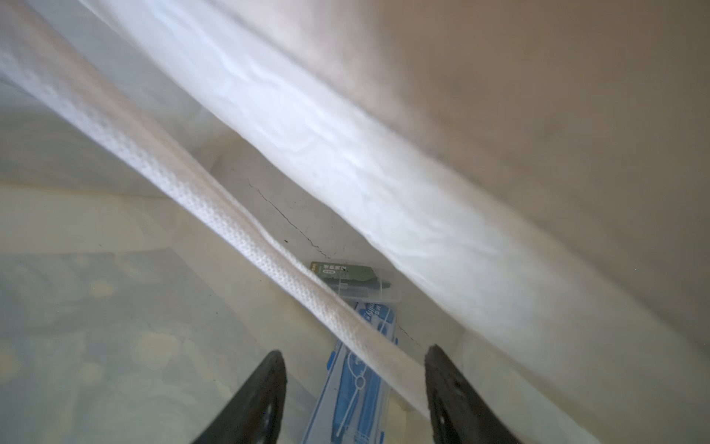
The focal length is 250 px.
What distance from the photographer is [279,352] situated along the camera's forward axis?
0.306 ft

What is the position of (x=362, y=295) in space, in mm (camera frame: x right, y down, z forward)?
(10, 77, 271)

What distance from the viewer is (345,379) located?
20.4 cm

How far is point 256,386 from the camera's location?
0.074m

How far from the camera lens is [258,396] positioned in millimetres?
72

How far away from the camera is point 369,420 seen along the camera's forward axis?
0.619 feet

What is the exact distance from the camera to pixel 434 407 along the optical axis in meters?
0.084

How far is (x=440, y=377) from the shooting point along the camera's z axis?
0.078 meters

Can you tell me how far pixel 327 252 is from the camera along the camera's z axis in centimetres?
29.5

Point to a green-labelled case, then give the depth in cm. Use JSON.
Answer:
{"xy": [346, 275], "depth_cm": 27.0}

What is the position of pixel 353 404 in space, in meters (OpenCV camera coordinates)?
(0.000, 0.132, 0.192)
